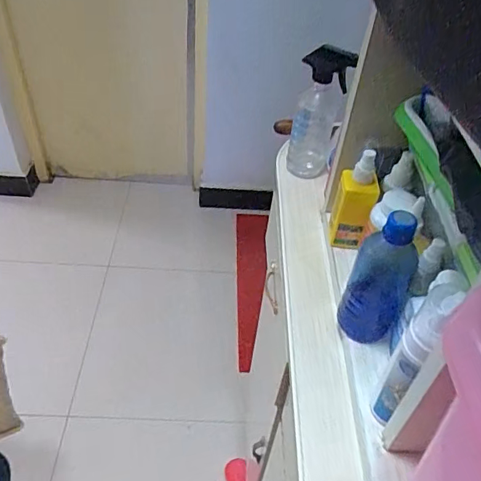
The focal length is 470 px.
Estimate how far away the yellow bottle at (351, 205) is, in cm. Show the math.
Opposite edges: (370, 149), (343, 248)
Actual size ≈ 14.0 cm
Size in pixels = √((370 − 343)² + (248 − 149)²) = 103 px
Depth = focal length × actual size / size in pixels = 470 × 14.0 / 103 = 63.9 cm
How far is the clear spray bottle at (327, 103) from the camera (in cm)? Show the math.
Opposite edges: (334, 46), (295, 175)
Actual size ≈ 22.5 cm
Size in pixels = √((334 − 295)² + (175 − 46)²) = 135 px
Depth = focal length × actual size / size in pixels = 470 × 22.5 / 135 = 78.3 cm
